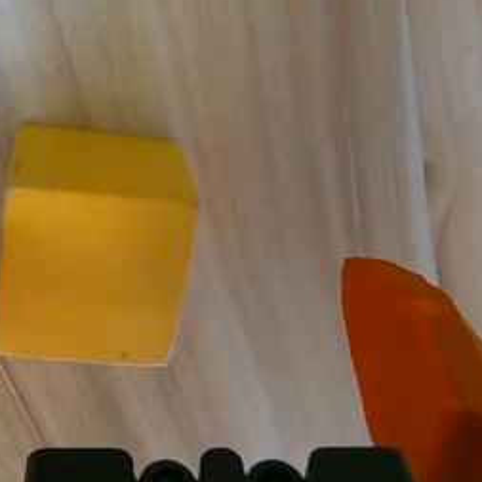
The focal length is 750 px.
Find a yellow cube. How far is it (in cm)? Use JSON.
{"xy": [96, 246], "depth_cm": 15.2}
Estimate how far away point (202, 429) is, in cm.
22.2
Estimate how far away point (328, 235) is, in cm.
19.6
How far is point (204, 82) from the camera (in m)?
0.18
